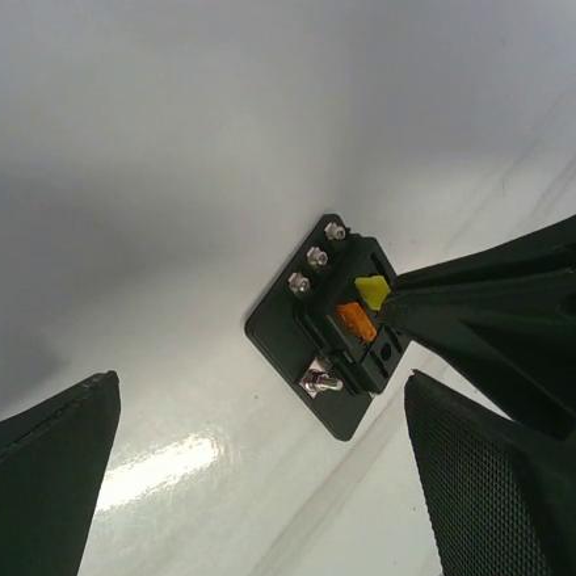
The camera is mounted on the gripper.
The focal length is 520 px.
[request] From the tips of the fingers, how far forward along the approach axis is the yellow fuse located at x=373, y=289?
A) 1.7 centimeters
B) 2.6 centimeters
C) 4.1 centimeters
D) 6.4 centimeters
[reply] D
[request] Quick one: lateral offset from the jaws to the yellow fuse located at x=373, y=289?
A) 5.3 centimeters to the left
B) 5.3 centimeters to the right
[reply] B
